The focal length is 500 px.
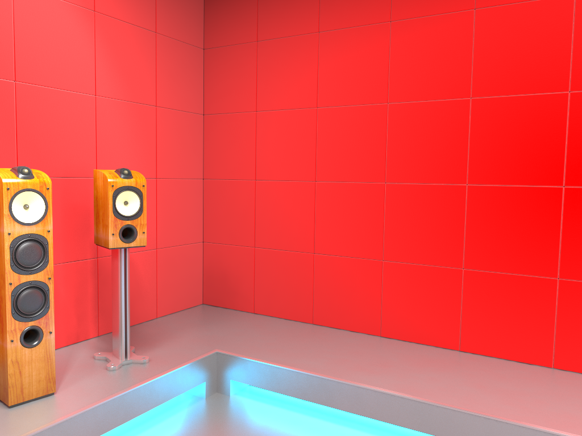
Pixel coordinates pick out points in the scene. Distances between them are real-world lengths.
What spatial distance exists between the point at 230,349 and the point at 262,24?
2252 mm

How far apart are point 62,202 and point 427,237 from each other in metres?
2.17

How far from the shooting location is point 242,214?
12.4 feet

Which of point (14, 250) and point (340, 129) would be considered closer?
point (14, 250)

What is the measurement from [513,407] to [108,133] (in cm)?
271

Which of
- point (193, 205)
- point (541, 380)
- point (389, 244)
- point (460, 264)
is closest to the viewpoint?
point (541, 380)

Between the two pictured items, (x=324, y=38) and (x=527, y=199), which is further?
(x=324, y=38)

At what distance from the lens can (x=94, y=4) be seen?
3027 millimetres

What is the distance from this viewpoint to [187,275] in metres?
3.87

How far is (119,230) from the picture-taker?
2.62 meters

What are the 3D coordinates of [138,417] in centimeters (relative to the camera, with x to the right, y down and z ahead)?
(-80, 105, 265)

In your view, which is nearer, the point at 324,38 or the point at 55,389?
the point at 55,389

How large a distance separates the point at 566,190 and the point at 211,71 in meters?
2.58

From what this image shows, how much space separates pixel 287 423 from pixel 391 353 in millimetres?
755

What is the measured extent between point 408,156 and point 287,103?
37.9 inches

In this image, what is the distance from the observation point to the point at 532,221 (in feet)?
9.13

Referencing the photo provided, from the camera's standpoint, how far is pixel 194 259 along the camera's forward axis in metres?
3.92

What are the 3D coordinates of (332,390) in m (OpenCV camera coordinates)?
(0.21, 0.88, 2.58)

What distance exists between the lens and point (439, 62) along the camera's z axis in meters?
2.99

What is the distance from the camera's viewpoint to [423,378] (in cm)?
260

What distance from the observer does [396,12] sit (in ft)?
10.2

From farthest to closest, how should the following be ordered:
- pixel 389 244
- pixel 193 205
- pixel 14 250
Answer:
pixel 193 205, pixel 389 244, pixel 14 250

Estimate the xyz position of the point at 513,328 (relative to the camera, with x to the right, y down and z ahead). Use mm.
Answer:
(1264, 628, 2864)
